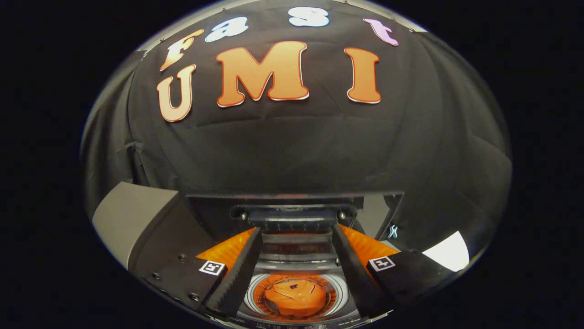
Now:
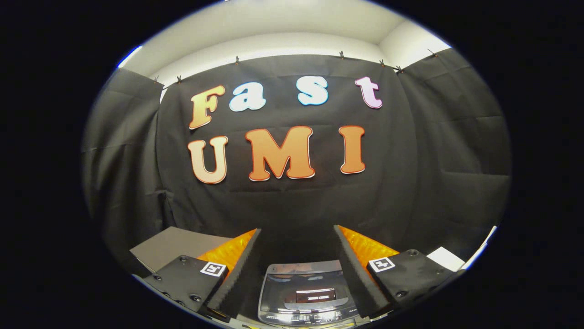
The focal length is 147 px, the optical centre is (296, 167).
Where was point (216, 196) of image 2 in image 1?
[183, 136]
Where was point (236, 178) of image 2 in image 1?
[204, 109]
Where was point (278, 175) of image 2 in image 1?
[256, 96]
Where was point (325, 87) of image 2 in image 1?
[325, 15]
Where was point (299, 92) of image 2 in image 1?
[291, 17]
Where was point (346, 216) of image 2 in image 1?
[353, 164]
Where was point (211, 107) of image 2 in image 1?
[186, 46]
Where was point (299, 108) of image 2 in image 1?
[290, 28]
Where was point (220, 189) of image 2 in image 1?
[186, 126]
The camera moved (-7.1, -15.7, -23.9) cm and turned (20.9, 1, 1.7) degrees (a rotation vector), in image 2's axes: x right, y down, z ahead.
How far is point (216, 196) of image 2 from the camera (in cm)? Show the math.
In image 1: (183, 136)
Lens distortion: too large to triangulate
Depth by eye ≈ 79.6 cm
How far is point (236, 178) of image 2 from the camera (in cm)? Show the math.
In image 1: (204, 109)
Lens distortion: too large to triangulate
Depth by eye ≈ 79.3 cm
